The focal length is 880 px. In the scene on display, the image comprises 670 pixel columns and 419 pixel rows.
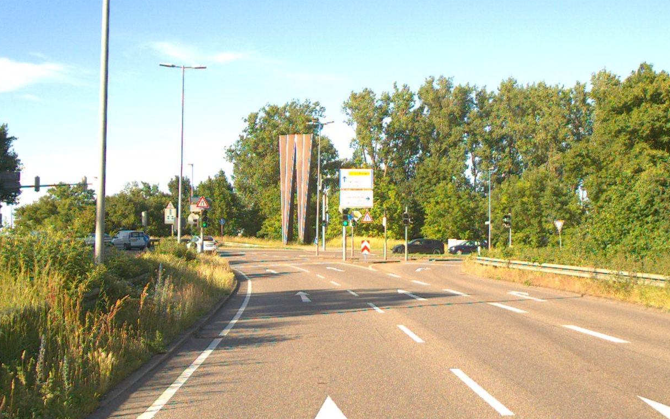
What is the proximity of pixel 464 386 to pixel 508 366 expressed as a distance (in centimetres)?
159

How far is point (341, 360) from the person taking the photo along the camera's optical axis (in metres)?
11.5

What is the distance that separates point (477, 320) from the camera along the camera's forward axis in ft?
56.1

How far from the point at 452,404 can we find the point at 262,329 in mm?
7762

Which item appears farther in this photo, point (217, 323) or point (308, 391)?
point (217, 323)

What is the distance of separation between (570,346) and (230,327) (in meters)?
6.24

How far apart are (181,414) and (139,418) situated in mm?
381

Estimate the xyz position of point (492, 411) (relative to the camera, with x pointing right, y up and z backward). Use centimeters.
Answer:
(143, -175, -796)

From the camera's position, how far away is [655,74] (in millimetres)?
48542

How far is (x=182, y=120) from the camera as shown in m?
45.8

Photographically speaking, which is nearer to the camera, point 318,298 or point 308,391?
point 308,391

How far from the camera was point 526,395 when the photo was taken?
8.66 metres

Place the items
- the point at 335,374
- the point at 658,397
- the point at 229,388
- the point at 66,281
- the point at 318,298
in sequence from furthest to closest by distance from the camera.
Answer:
the point at 318,298
the point at 66,281
the point at 335,374
the point at 229,388
the point at 658,397

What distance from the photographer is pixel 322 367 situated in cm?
1078

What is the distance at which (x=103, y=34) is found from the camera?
16439 mm

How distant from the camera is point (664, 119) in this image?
44.9m

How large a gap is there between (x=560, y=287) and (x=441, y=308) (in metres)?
9.83

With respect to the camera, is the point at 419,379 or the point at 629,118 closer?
the point at 419,379

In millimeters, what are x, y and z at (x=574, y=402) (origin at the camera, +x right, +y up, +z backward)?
(2310, -1767, -8431)

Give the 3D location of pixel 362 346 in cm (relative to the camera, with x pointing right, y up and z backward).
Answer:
(41, -195, -1314)

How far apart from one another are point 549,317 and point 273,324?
5.53 meters

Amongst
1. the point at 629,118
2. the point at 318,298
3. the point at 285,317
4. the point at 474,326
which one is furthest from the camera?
the point at 629,118

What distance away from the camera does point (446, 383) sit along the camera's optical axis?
31.3 ft
